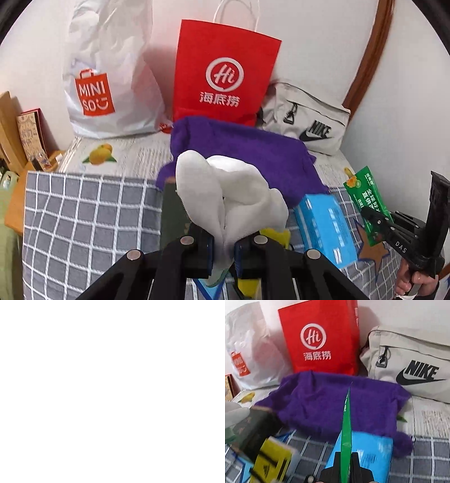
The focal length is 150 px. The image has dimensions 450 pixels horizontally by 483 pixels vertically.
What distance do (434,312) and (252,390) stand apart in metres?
0.751

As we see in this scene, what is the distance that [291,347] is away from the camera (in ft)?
1.546

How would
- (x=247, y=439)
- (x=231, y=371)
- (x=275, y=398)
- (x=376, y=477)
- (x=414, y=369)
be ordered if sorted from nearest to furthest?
(x=376, y=477) → (x=247, y=439) → (x=414, y=369) → (x=275, y=398) → (x=231, y=371)

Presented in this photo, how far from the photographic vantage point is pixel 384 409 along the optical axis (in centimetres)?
32.8

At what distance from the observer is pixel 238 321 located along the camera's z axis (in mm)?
358

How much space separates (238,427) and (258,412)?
6.1 cm

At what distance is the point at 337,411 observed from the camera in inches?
13.94

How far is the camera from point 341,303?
348 millimetres

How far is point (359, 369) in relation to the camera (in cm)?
49.9

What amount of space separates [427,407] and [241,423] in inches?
18.15

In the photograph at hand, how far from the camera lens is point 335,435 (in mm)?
265

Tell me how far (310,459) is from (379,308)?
19.67 inches

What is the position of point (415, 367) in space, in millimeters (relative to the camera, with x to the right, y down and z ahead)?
(204, -71, 347)

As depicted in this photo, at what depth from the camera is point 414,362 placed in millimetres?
347

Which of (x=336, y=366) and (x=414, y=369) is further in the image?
(x=336, y=366)

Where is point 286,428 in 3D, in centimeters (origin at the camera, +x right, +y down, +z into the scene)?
(-12.4, 8.4, 33.0)

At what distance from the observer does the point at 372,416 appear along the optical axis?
0.328 meters

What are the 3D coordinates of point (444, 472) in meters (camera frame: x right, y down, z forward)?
(0.194, 0.136, 0.181)

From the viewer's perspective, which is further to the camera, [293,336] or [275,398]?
[293,336]

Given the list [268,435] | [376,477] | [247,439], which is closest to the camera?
[376,477]

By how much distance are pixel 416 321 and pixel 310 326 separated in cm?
35.7

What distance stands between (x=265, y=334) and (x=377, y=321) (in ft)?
1.291

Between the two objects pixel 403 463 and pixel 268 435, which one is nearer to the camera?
pixel 403 463
